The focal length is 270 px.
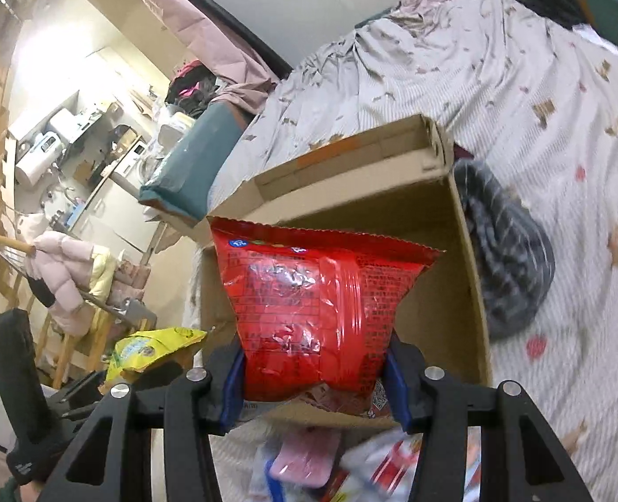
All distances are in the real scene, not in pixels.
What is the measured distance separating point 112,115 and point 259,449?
3391mm

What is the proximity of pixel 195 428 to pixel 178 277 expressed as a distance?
194.9 centimetres

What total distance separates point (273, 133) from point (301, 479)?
2.608ft

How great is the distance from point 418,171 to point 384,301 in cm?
16.9

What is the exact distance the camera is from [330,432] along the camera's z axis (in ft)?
0.755

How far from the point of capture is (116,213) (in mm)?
2155

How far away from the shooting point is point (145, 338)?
0.173 m

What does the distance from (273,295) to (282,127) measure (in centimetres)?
76.7

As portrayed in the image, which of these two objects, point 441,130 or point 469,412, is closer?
point 469,412

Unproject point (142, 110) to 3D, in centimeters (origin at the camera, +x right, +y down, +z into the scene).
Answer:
(-191.4, -160.2, 237.8)

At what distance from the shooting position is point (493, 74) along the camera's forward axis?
0.375 metres

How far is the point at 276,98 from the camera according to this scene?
35.04 inches

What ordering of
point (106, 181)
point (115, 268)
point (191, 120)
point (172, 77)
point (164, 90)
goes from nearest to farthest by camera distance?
point (191, 120) < point (172, 77) < point (115, 268) < point (106, 181) < point (164, 90)

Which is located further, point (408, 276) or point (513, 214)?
point (513, 214)

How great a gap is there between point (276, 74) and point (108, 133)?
8.348ft

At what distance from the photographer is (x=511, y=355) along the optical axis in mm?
194

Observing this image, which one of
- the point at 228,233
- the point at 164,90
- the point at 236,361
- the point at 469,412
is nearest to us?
the point at 469,412

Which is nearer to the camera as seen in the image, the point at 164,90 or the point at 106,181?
the point at 106,181

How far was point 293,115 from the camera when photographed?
770 millimetres

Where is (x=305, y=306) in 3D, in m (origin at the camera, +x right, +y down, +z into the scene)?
(-0.001, 0.018, 0.089)

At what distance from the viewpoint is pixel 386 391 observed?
82mm

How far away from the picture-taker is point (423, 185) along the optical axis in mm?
199

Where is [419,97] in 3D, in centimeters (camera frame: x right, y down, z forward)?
(22.9, -32.2, 47.0)
